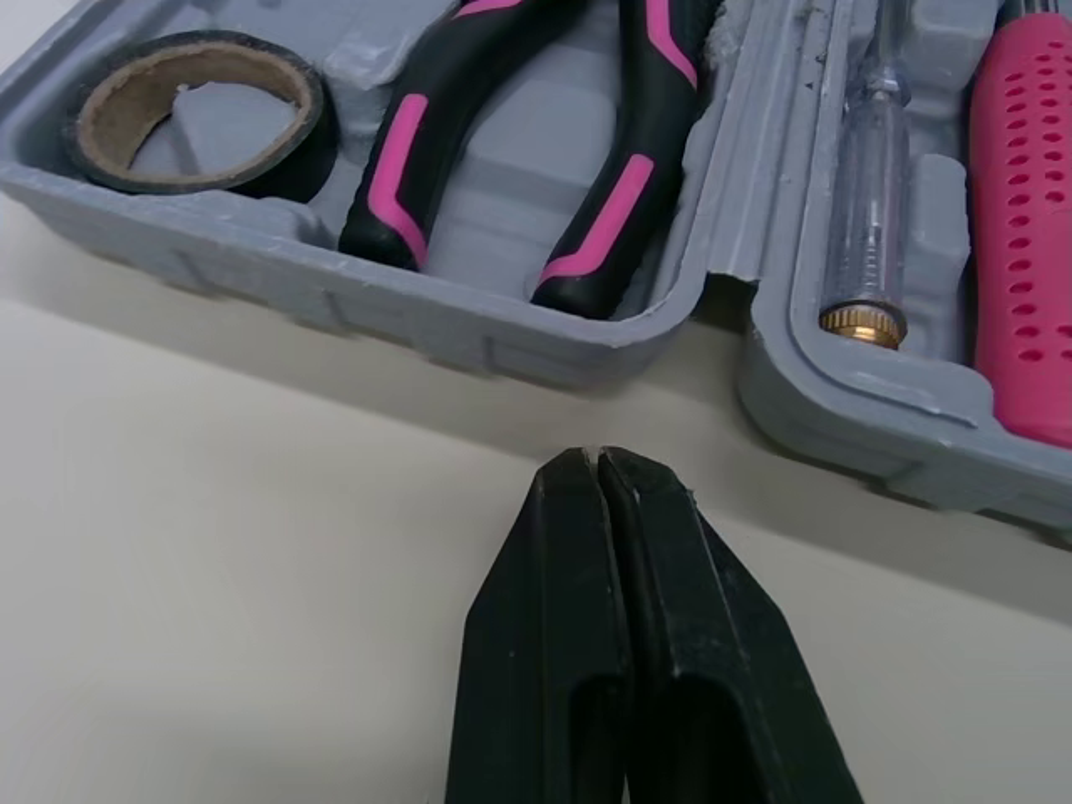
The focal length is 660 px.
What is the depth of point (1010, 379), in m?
0.097
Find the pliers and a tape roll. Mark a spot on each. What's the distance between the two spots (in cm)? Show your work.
Pliers: at (478, 46), depth: about 12.2 cm
Tape roll: at (121, 104), depth: about 11.9 cm
Gap in the image plane: about 6.6 cm
Depth gap = 12.2 - 11.9 = 0.3 cm
Total distance = sqrt(gap in the image plane^2 + depth gap^2) = sqrt(6.6^2 + 0.3^2) = 6.6 cm
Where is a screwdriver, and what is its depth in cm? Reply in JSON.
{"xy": [1022, 104], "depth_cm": 12.4}
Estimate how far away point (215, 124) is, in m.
0.119
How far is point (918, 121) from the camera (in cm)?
13.3
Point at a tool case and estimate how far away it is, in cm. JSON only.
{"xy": [901, 417], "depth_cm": 8.8}
